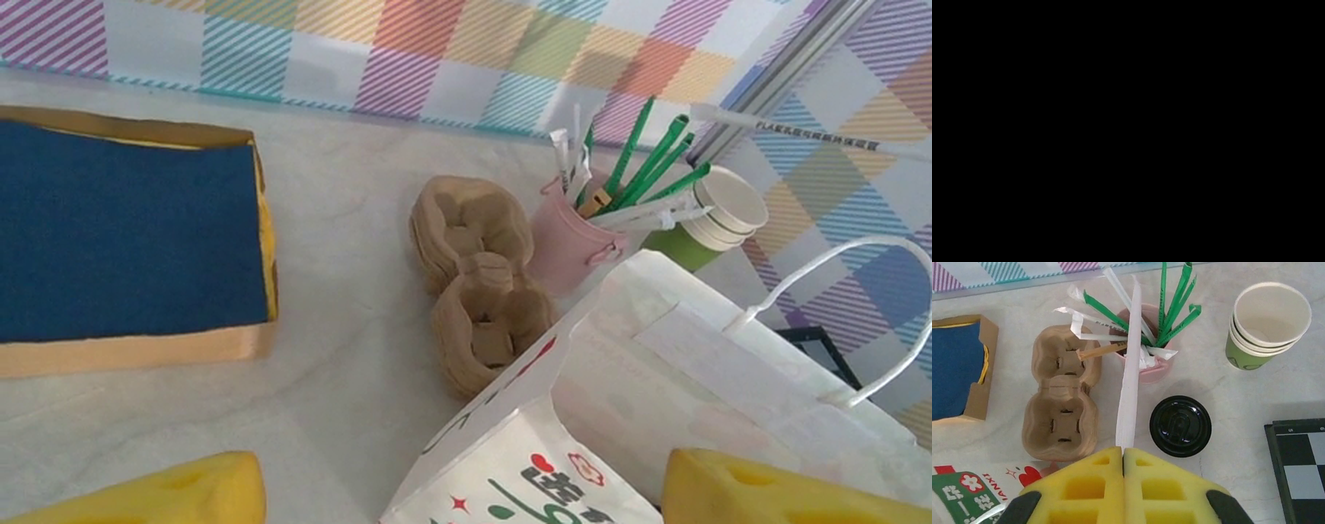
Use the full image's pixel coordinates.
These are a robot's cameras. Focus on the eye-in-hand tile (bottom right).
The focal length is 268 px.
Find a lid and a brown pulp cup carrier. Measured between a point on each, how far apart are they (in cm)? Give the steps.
Lid: pixel (1180, 427), depth ≈ 41.2 cm
Brown pulp cup carrier: pixel (1062, 394), depth ≈ 40.8 cm
Difference in the image plane ≈ 18.8 cm
Depth difference = 41.2 − 40.8 = 0.4 cm
Total distance = √(difference in the image plane² + depth difference²) = √(18.8² + 0.4²) = 18.8 cm
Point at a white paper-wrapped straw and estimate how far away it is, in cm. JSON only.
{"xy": [1128, 374], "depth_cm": 13.5}
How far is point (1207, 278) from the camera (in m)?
0.531
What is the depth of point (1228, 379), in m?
0.450
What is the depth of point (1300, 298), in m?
0.332
